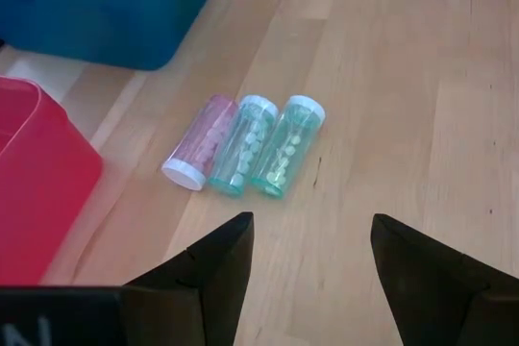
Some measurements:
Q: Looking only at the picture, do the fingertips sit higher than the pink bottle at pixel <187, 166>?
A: No
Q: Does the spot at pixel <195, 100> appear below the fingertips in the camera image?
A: No
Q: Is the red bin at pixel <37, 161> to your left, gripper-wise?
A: Yes
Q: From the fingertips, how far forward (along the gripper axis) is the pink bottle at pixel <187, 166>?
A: 8.0 cm
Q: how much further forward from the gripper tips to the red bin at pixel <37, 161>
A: 6.0 cm
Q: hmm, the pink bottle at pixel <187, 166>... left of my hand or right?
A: Left
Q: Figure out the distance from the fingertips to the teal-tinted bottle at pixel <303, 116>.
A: 10.4 cm
